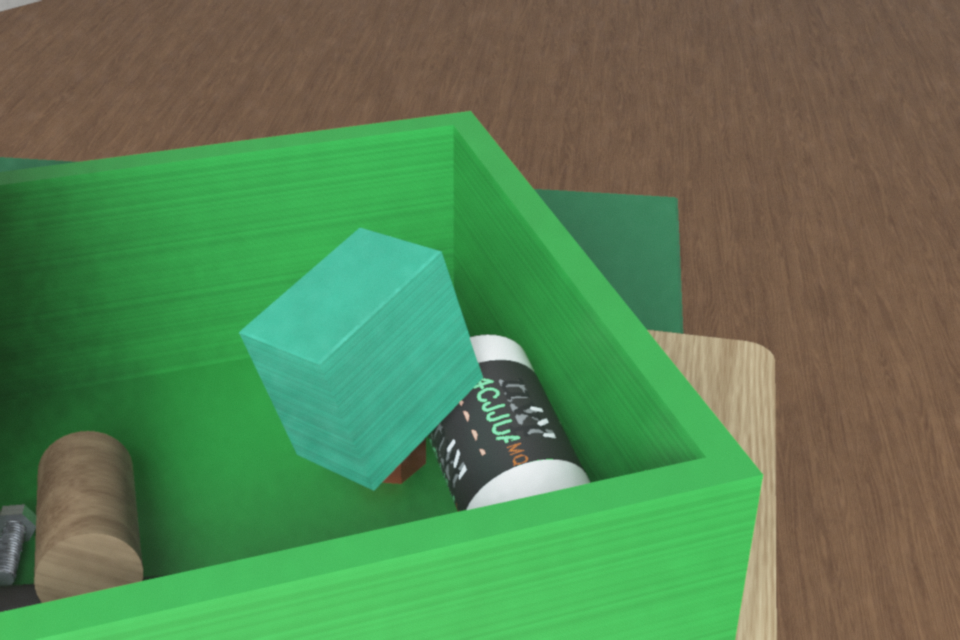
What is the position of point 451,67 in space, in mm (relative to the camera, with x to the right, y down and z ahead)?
(-70, -624, 3162)

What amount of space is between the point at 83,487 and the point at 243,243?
0.172m

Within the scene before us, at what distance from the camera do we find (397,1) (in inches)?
140.16

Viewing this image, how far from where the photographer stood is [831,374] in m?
2.084

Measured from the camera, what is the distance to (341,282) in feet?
1.539

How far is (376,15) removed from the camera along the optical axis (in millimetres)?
3465

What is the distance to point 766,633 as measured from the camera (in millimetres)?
516

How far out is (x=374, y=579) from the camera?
382mm

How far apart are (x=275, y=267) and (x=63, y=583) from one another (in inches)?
8.51

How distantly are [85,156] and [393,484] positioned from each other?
7.626 feet

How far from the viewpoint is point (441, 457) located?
50.9 centimetres

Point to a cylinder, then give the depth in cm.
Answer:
[85, 518], 48.2 cm

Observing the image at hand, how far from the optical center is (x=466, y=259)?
0.655 m

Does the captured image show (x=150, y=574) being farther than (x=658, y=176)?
No

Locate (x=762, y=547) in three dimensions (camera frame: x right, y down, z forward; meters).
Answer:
(0.123, 0.099, 0.558)

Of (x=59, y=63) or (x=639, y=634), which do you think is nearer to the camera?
(x=639, y=634)

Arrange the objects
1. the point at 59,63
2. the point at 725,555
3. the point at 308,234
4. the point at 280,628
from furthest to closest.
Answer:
the point at 59,63, the point at 308,234, the point at 725,555, the point at 280,628

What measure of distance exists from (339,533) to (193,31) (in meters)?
2.999
